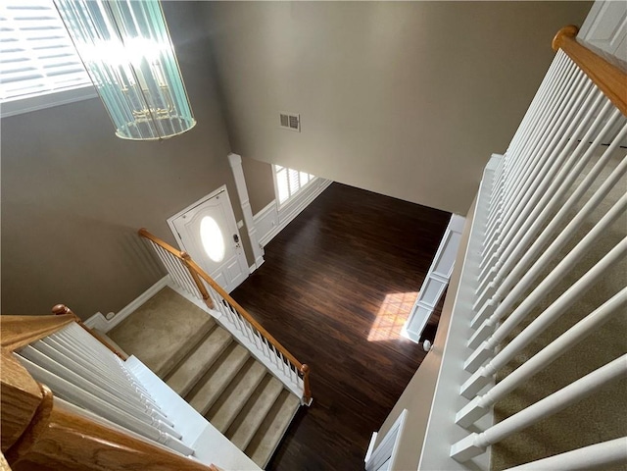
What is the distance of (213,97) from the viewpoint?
3.24 m

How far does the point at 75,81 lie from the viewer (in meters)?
2.17

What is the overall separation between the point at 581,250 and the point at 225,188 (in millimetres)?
3894

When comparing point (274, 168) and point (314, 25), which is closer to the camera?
point (314, 25)

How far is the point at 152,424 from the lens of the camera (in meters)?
1.27

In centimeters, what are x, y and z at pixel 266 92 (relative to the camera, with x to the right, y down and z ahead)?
(-51, -157, 296)

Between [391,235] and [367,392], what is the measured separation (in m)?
3.20

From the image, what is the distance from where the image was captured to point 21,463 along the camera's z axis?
16.5 inches

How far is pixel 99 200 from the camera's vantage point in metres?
2.56

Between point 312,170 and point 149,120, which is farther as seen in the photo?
point 312,170

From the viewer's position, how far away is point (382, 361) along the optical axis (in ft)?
12.1

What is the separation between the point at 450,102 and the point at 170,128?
2.09 metres

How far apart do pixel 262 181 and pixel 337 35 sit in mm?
2765

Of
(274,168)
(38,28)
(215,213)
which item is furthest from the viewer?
(274,168)

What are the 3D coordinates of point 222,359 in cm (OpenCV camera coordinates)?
(-108, 147, 319)

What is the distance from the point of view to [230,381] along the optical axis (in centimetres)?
310

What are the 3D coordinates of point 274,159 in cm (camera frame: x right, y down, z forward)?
(-50, -98, 346)

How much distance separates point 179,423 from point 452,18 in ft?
11.8

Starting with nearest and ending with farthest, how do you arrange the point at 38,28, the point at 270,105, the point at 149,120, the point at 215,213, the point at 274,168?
1. the point at 149,120
2. the point at 38,28
3. the point at 270,105
4. the point at 215,213
5. the point at 274,168

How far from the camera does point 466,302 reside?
1235mm

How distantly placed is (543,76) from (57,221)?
3923mm

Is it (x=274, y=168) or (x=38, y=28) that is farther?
(x=274, y=168)

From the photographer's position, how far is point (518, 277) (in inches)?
36.4
